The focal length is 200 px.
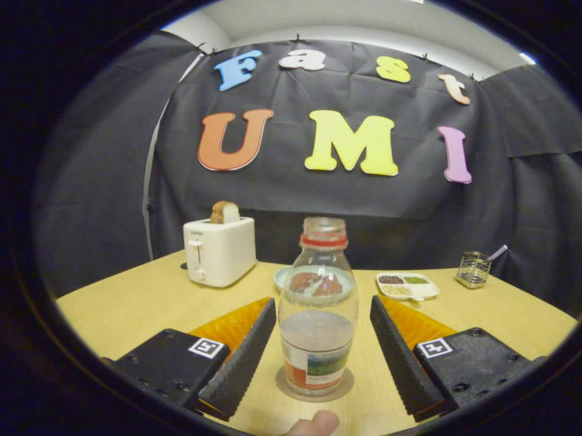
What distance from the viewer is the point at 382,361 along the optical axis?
0.546 feet

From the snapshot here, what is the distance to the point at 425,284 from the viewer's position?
1.300ft

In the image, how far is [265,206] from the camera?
68.0 centimetres

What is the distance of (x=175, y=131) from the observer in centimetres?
72.6

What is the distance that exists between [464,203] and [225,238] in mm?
874

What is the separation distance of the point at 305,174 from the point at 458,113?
86.9 cm

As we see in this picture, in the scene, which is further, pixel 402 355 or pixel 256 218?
pixel 256 218

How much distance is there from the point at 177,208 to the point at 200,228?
452 millimetres

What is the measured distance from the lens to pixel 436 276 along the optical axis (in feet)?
1.51

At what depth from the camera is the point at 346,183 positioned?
65.1cm

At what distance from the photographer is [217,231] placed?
0.41 meters

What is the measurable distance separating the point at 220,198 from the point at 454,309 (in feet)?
2.62

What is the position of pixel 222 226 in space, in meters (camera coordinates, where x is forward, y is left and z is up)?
(0.429, 0.156, -0.020)

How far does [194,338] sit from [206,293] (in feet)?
1.22

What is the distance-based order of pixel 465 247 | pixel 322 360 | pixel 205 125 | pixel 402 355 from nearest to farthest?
pixel 402 355, pixel 322 360, pixel 465 247, pixel 205 125

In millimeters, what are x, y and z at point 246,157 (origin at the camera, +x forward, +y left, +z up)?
(701, 172, 256)

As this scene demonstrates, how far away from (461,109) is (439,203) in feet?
2.14

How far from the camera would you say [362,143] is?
64.9cm

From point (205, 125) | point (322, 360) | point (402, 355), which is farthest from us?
point (205, 125)

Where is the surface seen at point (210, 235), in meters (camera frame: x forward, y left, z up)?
(0.400, 0.173, -0.041)

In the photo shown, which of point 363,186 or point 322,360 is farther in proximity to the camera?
point 363,186

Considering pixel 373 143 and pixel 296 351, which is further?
pixel 373 143

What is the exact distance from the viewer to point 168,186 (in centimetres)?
74.6
